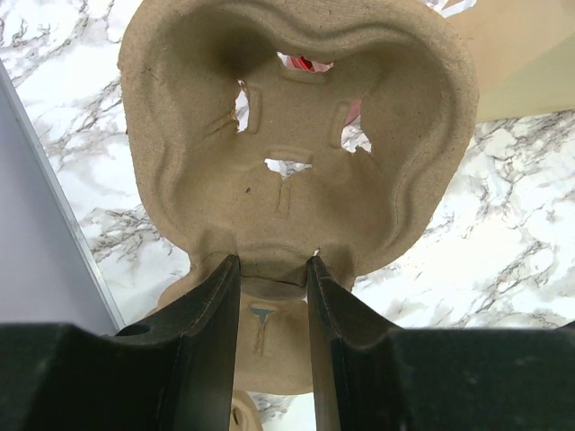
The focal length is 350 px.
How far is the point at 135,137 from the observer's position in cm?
10.9

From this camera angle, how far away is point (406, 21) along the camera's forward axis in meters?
0.087

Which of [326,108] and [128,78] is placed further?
[326,108]

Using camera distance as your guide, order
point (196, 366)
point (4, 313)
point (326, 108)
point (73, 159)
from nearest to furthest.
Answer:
point (196, 366), point (326, 108), point (4, 313), point (73, 159)

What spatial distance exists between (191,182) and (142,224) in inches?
13.57

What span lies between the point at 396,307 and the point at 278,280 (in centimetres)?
35.2

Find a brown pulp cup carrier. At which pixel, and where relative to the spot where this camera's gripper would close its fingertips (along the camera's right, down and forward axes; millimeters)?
(296, 135), offset (9, -55, 0)

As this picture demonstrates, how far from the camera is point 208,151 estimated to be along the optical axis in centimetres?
13.6

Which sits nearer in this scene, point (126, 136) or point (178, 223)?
point (178, 223)

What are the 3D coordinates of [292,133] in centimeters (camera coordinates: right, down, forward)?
(0.1, -3.7, 14.9)

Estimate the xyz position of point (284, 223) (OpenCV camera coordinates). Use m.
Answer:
(-0.002, 0.001, 0.145)

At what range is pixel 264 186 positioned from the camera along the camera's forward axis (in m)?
0.152

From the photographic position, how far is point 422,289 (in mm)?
458

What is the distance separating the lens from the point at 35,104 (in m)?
0.437

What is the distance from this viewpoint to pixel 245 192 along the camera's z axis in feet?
0.495

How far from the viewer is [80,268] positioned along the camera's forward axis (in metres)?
0.456

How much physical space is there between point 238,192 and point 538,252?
1.553 ft

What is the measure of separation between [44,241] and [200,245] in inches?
15.05
